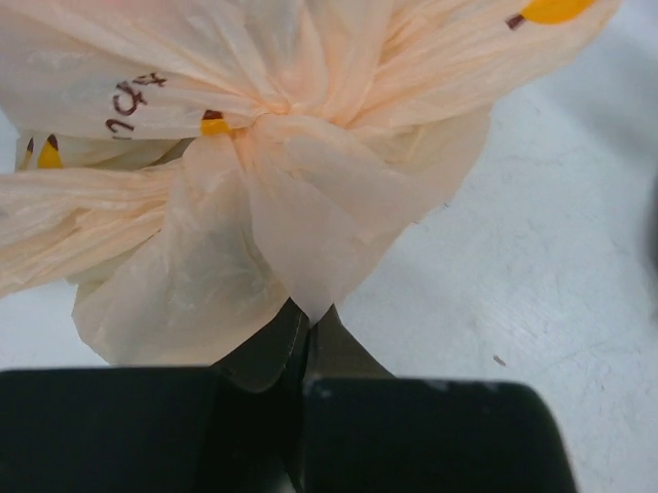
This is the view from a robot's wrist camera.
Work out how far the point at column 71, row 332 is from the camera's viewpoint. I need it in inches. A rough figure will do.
It's 10 inches away.
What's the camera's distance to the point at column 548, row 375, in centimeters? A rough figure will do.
Depth: 31 centimeters.
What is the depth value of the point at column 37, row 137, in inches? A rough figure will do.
Around 8 inches.
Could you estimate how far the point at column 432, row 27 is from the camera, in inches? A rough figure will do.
That's 7 inches.
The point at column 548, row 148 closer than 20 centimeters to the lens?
No
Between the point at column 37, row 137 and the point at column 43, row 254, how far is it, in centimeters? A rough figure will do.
~6 centimeters
